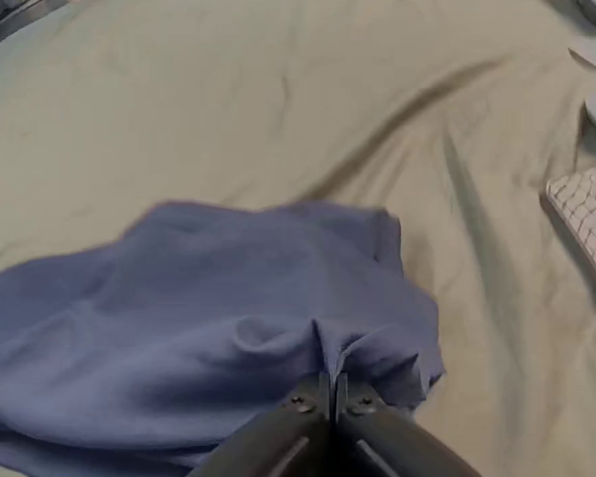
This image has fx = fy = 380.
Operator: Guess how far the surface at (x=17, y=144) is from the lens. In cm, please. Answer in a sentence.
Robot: In camera coordinates, the surface at (x=17, y=144) has a depth of 40.1 cm.
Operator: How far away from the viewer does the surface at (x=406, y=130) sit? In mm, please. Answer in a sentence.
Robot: The camera is separated from the surface at (x=406, y=130) by 251 mm.
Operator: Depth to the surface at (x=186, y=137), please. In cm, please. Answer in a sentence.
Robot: From the viewpoint of this photo, the surface at (x=186, y=137) is 30.5 cm away.
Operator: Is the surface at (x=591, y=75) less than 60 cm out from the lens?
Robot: Yes
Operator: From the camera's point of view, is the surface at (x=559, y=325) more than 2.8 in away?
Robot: Yes
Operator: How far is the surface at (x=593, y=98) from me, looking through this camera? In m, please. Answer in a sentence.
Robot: Along the camera's viewing axis, the surface at (x=593, y=98) is 0.212 m out.
